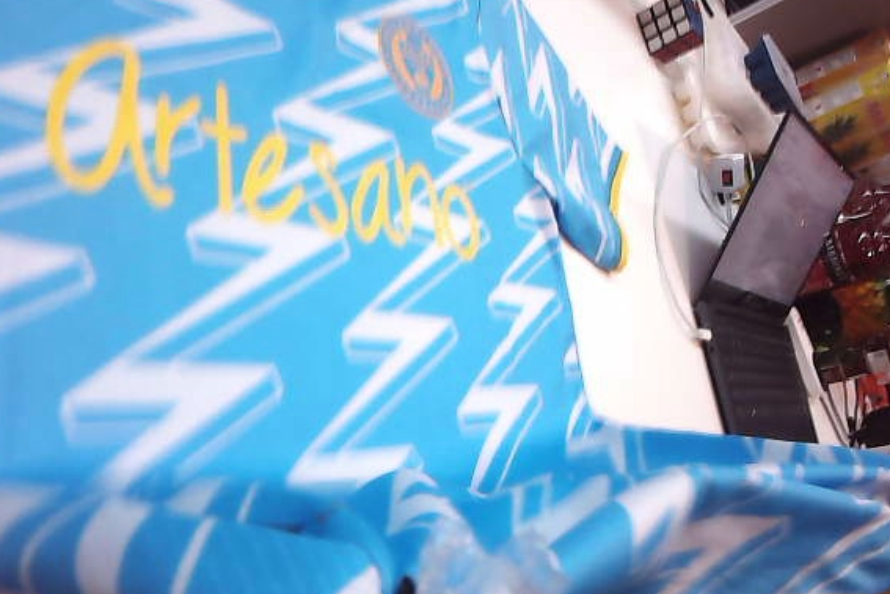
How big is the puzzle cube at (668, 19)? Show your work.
Physical span ≈ 7.0 cm
Opposite edges: (660, 1), (685, 53)
Span in pixels = sqrt((685 - 660)^2 + (53 - 1)^2) = 58 px
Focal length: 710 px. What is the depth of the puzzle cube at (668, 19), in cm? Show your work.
Depth = focal length * physical span / span in pixels = 710 * 7.0 / 58 = 85.7 cm
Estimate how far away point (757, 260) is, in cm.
80.3
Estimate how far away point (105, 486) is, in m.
0.253
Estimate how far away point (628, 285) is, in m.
0.664
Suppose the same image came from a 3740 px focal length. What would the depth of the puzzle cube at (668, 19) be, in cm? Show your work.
Depth = focal length * physical span / span in pixels = 3740 * 7.0 / 58 = 451.4 cm
